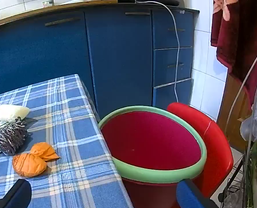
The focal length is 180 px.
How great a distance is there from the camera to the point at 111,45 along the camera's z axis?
0.823 m

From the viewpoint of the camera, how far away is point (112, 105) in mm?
973

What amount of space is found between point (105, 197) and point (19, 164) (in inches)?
4.94

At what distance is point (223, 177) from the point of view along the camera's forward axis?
1.038 feet

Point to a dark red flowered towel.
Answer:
(255, 3)

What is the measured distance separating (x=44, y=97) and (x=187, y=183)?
411mm

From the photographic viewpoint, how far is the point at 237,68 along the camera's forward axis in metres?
0.796

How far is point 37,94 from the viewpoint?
0.433 m

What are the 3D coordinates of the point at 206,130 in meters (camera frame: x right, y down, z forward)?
(0.201, 0.060, 0.418)

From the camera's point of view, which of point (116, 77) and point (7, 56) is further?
point (116, 77)

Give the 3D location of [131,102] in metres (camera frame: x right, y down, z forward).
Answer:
(0.020, -0.011, 1.042)

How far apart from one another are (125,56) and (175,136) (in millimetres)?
575

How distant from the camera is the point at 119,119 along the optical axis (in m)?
0.440

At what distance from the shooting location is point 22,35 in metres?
0.574

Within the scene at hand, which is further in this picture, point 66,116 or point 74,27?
point 74,27

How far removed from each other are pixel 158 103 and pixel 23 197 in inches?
43.87

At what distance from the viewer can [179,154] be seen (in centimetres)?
43.7

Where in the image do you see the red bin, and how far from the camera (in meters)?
[160, 143], 0.476 meters

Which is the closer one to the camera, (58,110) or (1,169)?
(1,169)
